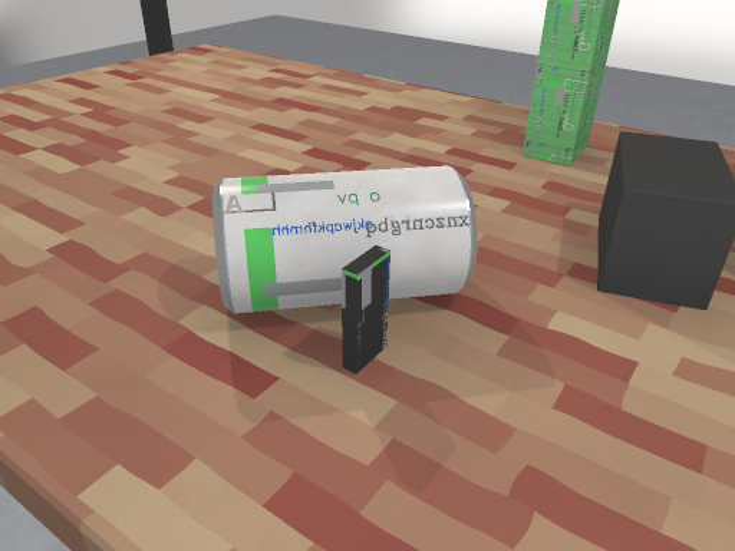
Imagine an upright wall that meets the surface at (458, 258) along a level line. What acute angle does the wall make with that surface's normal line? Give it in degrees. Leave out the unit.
86
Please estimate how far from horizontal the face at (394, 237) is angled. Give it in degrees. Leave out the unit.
64
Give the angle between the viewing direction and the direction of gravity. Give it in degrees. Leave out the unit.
58
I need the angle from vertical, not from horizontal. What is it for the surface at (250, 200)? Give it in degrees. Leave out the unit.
67
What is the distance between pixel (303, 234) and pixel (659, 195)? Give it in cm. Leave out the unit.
17.2
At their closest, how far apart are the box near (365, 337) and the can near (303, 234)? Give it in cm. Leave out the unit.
1.1
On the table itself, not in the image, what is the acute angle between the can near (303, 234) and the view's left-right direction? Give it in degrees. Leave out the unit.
10
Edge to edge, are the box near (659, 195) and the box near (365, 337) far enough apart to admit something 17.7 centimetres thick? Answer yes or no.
No
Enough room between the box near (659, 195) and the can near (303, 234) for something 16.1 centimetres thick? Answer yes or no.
No
